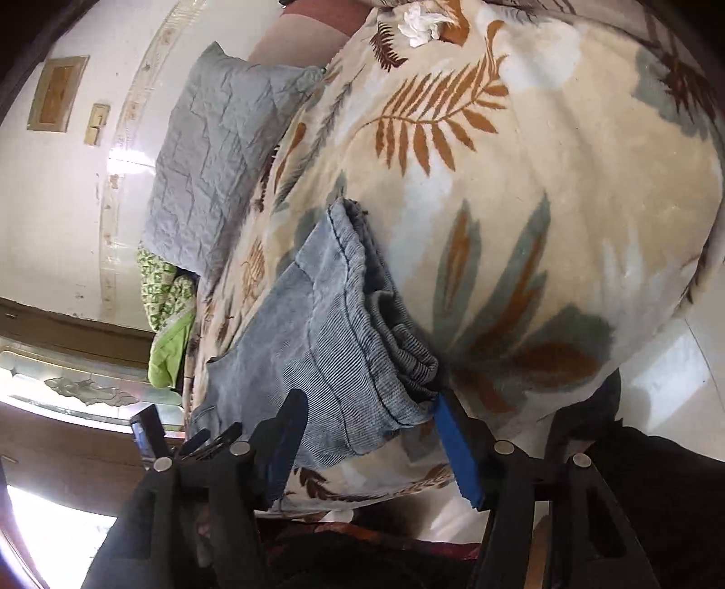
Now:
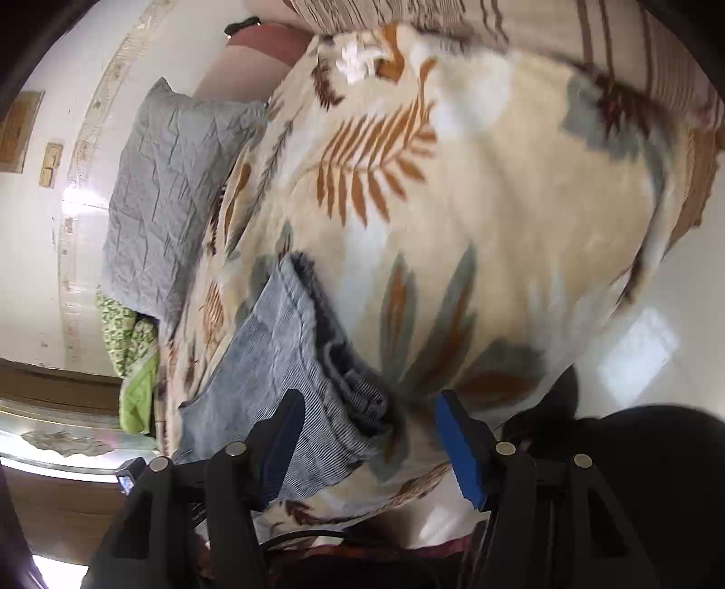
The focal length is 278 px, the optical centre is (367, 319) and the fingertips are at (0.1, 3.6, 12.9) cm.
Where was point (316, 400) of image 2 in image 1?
[358, 354]
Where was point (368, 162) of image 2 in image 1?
[432, 114]
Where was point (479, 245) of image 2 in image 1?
[553, 197]
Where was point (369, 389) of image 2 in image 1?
[418, 348]
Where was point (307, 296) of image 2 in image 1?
[357, 241]
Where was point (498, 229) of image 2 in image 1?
[573, 182]
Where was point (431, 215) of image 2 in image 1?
[501, 164]
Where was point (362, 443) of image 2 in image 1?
[410, 408]
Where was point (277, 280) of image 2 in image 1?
[326, 223]
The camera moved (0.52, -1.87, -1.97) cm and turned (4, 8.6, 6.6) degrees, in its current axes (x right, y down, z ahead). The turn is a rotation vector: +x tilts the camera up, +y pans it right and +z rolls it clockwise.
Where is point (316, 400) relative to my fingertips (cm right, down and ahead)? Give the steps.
In image 1: (358, 354)
Lens distortion: too large to triangulate
Depth ≈ 15.1 cm
Right of the camera ≈ -2.9 cm
Down from the camera ≈ 4.6 cm
From the fingertips = (right, down, depth) - fingertips = (-2.9, 4.6, 15.1) - (0.1, 3.6, 12.9) = (-3.0, 1.0, 2.2) cm
Between the fingers? no
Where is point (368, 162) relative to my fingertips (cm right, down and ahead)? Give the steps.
In image 1: (432, 114)
Lens distortion: too large to triangulate
Depth ≈ 19.6 cm
Right of the camera ≈ 0.0 cm
Down from the camera ≈ -12.5 cm
From the fingertips = (right, down, depth) - fingertips = (0.0, -12.5, 19.6) - (0.1, 3.6, 12.9) = (-0.1, -16.1, 6.7) cm
Between the fingers? no
